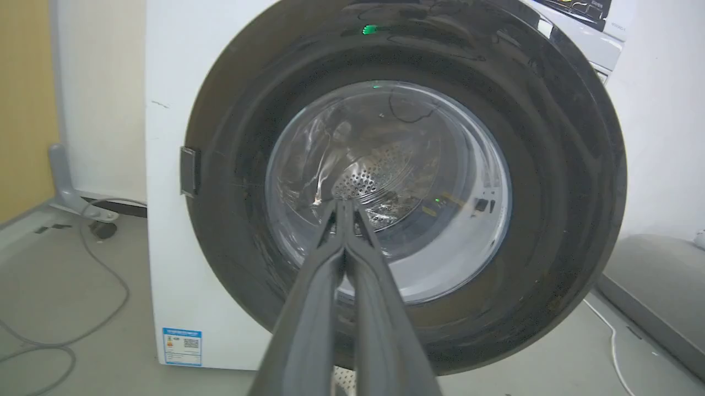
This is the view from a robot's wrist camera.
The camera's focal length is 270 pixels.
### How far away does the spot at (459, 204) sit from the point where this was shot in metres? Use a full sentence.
From the lens, the spot at (459, 204) is about 0.428 meters away.

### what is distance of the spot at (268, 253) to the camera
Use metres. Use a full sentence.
Looking through the camera, the spot at (268, 253) is about 0.404 meters away.

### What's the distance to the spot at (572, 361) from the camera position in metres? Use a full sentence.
The z-distance from the camera to the spot at (572, 361) is 0.813 meters.

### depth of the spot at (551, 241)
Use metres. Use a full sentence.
In camera coordinates, the spot at (551, 241) has a depth of 0.325 meters.

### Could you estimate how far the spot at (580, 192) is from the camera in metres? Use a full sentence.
The range from the camera to the spot at (580, 192) is 0.294 meters.

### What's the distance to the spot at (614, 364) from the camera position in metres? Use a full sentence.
In this image, the depth of the spot at (614, 364) is roughly 0.830 meters.

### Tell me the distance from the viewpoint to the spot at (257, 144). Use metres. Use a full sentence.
The depth at the spot at (257, 144) is 0.348 meters.

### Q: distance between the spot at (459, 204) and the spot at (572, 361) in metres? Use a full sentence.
The distance separating the spot at (459, 204) and the spot at (572, 361) is roughly 0.831 meters.

